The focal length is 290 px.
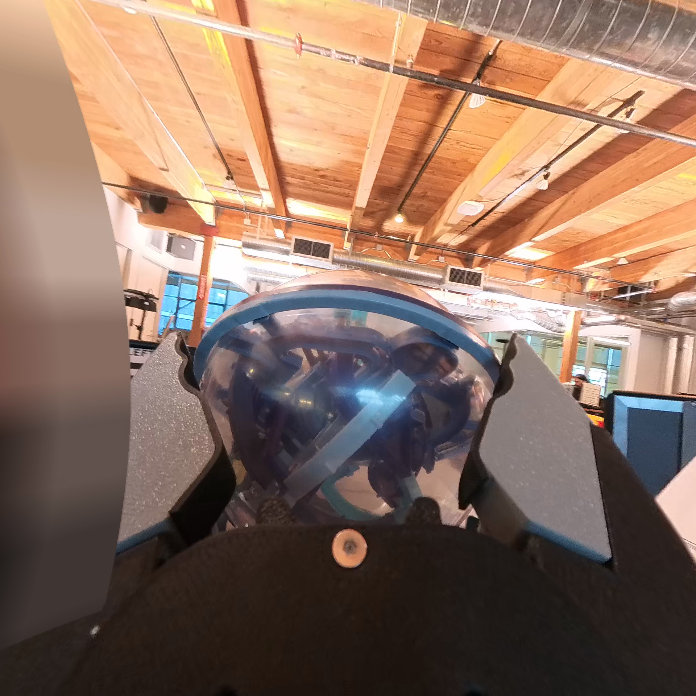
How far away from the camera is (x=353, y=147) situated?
328.9cm

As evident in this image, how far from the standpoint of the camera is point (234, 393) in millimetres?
123

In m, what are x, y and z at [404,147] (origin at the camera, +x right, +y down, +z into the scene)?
(0.613, -2.183, 3.177)

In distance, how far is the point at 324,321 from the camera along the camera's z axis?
115mm

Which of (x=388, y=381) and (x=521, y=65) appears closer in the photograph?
(x=388, y=381)

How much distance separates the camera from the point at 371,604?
0.043 metres

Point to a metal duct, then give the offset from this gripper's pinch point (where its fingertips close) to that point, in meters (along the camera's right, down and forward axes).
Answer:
(565, 30), offset (0.917, -1.325, 1.078)

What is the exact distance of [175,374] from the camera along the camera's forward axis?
0.095 metres

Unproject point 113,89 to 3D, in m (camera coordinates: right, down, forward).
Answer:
(-2.142, -2.361, 2.669)

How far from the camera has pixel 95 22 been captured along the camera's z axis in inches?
91.38

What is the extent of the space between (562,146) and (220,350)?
400.1 centimetres

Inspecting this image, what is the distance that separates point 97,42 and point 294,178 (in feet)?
6.997

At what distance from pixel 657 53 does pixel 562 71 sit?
1.167 meters

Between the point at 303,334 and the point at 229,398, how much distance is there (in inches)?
1.67

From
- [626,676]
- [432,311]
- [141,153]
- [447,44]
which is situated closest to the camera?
[626,676]

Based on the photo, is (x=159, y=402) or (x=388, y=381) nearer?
(x=159, y=402)

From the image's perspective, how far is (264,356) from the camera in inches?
4.75

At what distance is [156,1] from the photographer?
209.5cm
